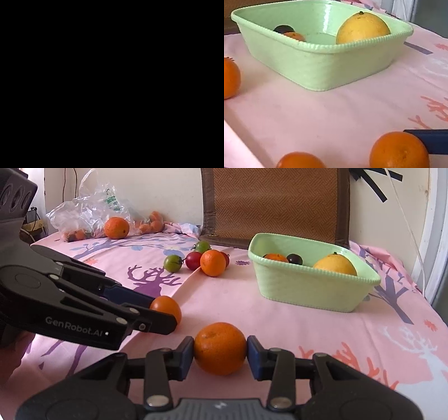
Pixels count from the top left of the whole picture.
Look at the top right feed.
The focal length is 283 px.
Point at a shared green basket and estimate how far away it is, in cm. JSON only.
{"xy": [321, 75], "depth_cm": 25.6}
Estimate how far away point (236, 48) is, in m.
0.352
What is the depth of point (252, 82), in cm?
27.8
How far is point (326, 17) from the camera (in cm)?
40.2
